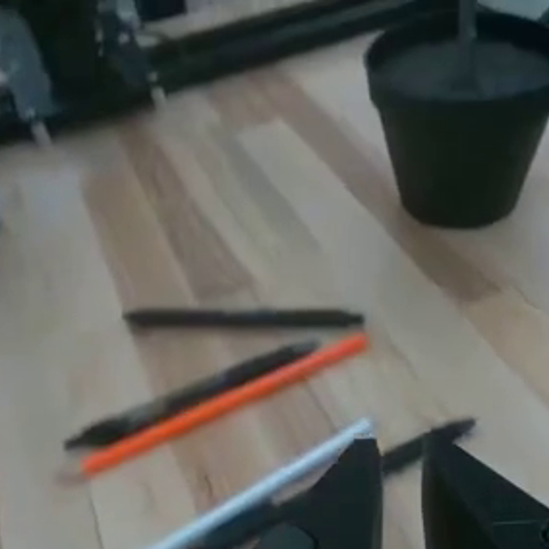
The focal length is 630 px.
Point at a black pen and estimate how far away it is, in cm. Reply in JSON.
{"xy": [113, 428], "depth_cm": 32.3}
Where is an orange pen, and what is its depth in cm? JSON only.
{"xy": [211, 408], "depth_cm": 32.8}
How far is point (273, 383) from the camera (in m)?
0.337
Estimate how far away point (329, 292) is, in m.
0.386
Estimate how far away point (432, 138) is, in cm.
35.9
